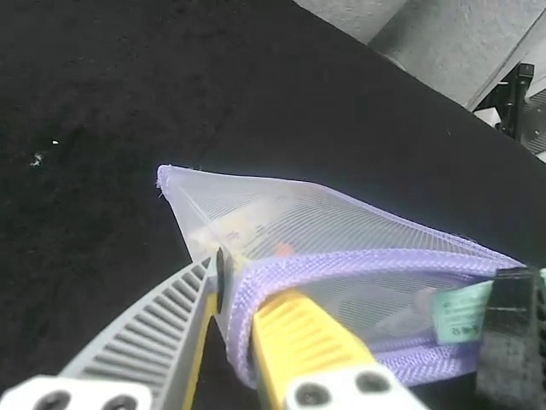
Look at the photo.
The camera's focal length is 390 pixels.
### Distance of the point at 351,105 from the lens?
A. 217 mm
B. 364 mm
B.

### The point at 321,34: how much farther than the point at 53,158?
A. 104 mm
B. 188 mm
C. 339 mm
A.

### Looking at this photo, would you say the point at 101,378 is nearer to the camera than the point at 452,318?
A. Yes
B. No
A.

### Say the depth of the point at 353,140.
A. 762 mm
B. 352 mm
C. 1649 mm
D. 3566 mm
B.

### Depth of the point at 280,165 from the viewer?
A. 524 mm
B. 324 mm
B.

